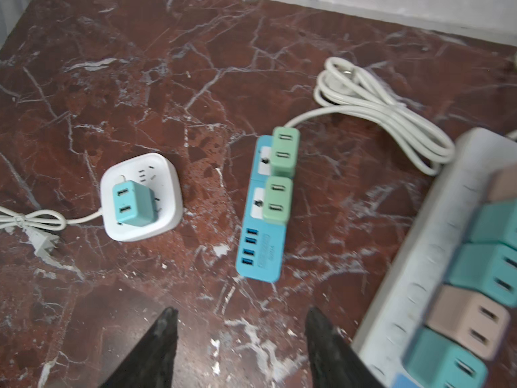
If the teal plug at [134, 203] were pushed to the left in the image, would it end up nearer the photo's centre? no
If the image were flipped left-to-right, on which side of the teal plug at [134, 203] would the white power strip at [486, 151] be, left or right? left
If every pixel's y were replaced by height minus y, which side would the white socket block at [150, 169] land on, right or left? left
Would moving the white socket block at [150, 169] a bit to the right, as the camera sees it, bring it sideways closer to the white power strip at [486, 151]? yes
